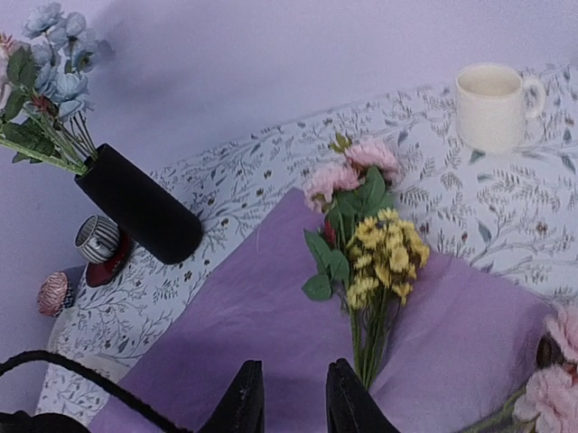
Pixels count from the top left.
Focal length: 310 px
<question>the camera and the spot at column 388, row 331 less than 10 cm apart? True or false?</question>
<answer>false</answer>
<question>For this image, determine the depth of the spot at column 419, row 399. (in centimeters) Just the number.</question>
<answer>22.1</answer>
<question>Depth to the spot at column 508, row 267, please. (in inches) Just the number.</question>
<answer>9.9</answer>
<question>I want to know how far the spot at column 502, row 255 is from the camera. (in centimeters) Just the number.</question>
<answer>26.3</answer>
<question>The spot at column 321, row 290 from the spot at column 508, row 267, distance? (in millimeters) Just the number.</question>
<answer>204</answer>
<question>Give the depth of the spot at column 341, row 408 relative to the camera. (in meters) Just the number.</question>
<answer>0.072</answer>
